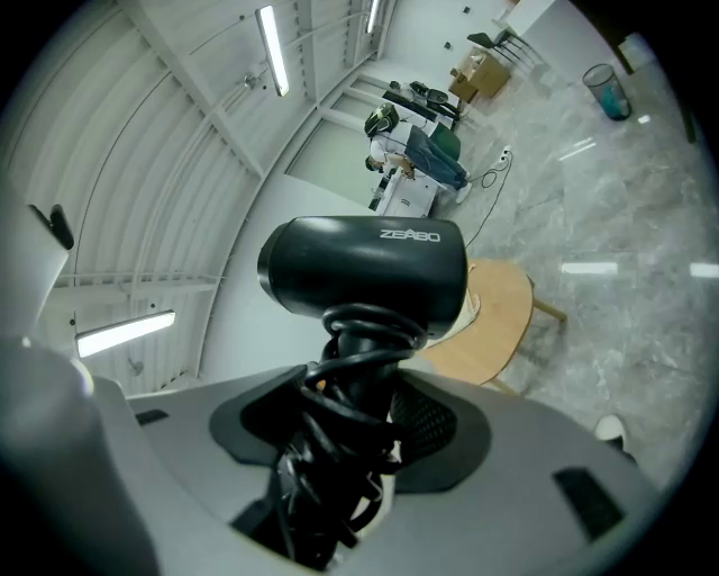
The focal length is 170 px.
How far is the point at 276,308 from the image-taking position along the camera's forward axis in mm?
2471

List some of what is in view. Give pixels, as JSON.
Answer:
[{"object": "cord", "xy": [331, 483]}, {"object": "hair dryer", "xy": [365, 270]}]

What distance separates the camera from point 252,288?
2.434 metres

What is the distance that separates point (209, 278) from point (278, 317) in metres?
1.280

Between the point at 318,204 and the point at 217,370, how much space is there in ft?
11.181

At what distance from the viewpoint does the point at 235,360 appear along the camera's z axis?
7.990 feet

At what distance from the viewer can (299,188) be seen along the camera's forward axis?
96.09 inches

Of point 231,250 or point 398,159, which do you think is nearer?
point 398,159

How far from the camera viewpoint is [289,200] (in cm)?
243.4

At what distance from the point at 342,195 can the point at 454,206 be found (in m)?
1.755

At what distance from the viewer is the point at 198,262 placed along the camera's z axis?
1.914 m

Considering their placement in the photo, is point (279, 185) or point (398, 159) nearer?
point (398, 159)

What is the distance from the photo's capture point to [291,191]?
7.984 ft

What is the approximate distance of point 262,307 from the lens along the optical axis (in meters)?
2.454

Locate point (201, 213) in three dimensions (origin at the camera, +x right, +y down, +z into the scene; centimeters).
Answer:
(-191.3, -93.7, 162.6)

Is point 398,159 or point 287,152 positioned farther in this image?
point 287,152

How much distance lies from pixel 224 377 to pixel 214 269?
193.3cm

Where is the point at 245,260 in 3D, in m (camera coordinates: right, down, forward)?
(-1.694, -0.421, 2.414)
